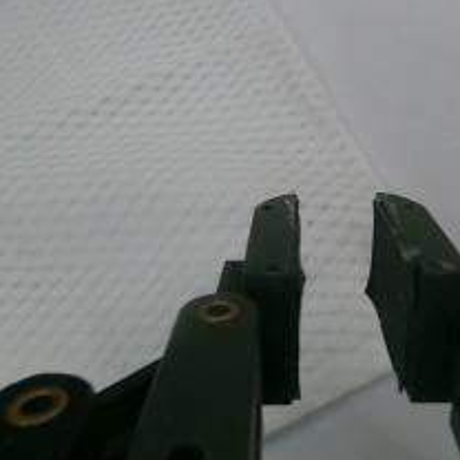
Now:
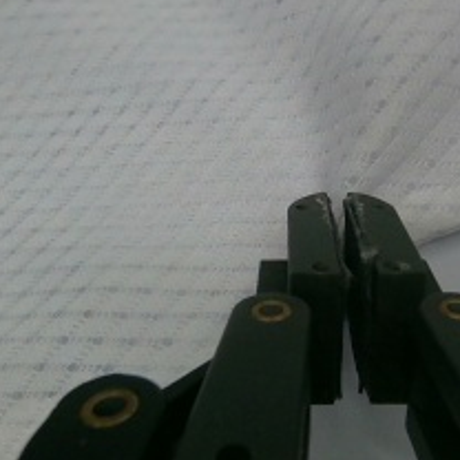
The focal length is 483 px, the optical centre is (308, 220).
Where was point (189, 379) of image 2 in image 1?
on the gripper
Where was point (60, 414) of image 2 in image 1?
on the gripper
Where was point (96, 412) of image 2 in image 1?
on the gripper
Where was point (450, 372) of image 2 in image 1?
on the gripper
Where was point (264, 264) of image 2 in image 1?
on the gripper
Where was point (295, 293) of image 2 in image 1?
on the gripper
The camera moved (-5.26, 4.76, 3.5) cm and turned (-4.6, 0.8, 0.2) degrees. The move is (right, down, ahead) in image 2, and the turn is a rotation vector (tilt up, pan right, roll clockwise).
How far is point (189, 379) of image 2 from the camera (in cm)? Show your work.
In image 1: it moves with the camera, so can't triangulate
Estimated depth ~ 6.3 cm
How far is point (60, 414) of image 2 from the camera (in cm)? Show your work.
In image 1: it moves with the camera, so can't triangulate
Estimated depth ~ 5.5 cm
